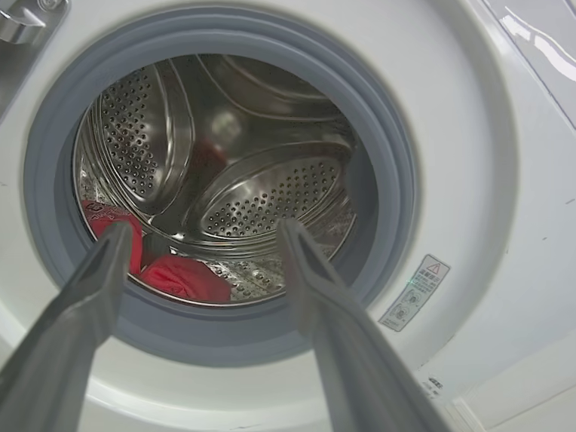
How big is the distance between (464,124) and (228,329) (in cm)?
30.3

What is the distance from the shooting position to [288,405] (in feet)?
1.401

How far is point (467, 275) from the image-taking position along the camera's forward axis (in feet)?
1.198

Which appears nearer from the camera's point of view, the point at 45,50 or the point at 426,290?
the point at 45,50

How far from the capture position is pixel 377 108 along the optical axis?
0.295m

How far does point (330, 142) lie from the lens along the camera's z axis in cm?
70.9

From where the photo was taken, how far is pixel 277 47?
0.884 feet

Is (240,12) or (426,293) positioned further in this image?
(426,293)

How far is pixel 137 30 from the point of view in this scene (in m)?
0.255

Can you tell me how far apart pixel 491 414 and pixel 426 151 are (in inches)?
80.26

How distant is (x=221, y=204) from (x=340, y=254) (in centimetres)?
39.4

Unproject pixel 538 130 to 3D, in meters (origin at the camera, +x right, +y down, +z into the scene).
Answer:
(0.176, -0.061, 0.300)

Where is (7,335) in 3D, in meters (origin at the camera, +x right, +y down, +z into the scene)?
(-0.294, 0.128, 0.343)

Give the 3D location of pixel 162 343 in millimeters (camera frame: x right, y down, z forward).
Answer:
(-133, 137, 382)

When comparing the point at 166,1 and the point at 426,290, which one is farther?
the point at 426,290

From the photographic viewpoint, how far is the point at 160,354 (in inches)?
15.30

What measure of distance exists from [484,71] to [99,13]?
277mm

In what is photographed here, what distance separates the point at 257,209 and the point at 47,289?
46.6 centimetres

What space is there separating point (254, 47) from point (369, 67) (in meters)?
0.085

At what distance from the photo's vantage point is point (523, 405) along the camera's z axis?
6.334 feet

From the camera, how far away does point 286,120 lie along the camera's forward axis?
2.196 ft
